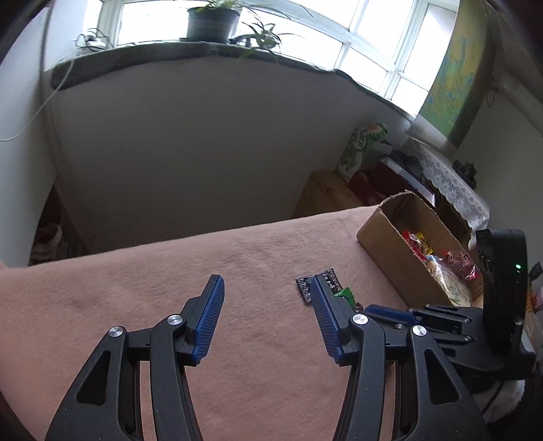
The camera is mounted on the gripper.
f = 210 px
The spot at pixel (255,194) vs the spot at pixel (401,314), which is nearer the lens? Tell me briefly.
the spot at pixel (401,314)
i need the depth for the spot at pixel (242,158)
(in millimeters) Tell me briefly.
Depth: 675 millimetres.
Depth to the spot at pixel (236,189), please. (in millimeters) Tell me briefly.
Roughly 771 millimetres.
Need the farther of the spot at pixel (151,93) and the spot at pixel (320,212) from the camera. Tell me briefly.
Probably the spot at pixel (320,212).
Range to the spot at pixel (343,203) (millimeters)? Answer in a sentence.
It's 791 millimetres away.
